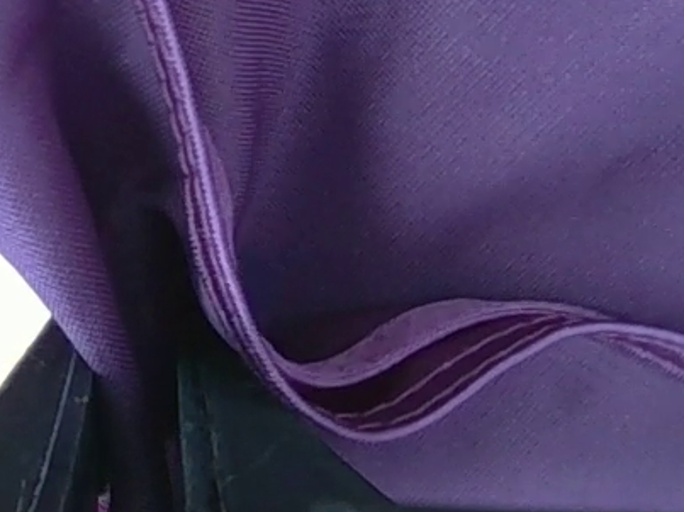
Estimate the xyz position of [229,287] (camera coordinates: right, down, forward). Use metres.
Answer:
(-0.012, 0.003, 0.114)

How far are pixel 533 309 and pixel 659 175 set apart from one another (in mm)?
20

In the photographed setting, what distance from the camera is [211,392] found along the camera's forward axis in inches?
4.22

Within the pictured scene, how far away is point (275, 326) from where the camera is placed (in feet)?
0.44

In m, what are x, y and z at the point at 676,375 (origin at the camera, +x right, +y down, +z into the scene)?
(0.036, 0.013, 0.130)

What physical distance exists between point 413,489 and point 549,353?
0.090 ft

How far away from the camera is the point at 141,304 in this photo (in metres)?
0.12

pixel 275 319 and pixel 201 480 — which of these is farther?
pixel 275 319

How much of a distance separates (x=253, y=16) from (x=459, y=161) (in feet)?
0.09

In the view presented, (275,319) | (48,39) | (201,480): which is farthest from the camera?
(275,319)

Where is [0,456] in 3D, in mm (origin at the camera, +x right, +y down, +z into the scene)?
(-28, 17, 89)

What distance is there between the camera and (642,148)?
0.12 metres

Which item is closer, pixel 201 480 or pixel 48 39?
pixel 201 480

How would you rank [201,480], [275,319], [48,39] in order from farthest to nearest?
[275,319]
[48,39]
[201,480]

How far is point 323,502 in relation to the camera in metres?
0.08

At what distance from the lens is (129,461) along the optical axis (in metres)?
0.11

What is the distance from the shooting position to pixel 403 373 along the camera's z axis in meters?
0.13

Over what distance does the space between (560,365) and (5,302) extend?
8.2 centimetres

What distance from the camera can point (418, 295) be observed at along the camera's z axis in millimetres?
134

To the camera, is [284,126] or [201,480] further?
[284,126]

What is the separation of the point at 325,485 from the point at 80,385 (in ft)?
0.11

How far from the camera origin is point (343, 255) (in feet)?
0.43
